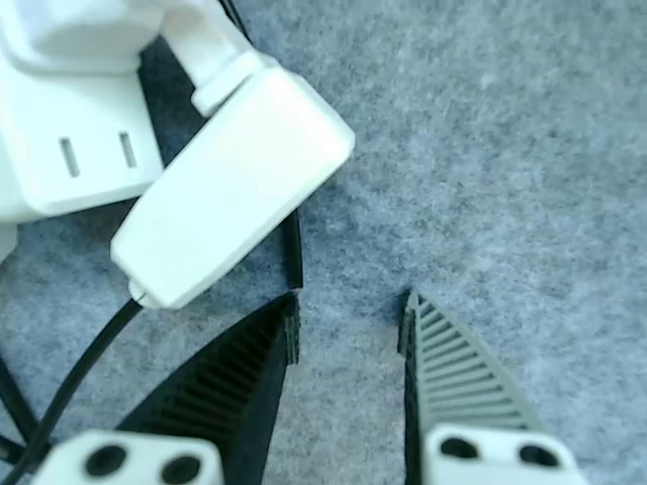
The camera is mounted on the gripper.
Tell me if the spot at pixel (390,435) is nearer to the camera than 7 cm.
Nope.

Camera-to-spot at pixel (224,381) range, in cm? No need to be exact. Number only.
9

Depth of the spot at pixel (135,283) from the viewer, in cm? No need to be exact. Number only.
9

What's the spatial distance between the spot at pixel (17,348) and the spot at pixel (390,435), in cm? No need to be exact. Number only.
11

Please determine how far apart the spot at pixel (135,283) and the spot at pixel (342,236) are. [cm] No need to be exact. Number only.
5

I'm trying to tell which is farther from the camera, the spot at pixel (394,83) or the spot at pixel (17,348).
spot at pixel (17,348)

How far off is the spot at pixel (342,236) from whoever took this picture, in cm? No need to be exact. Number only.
11

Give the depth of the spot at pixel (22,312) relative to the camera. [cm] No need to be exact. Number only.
12

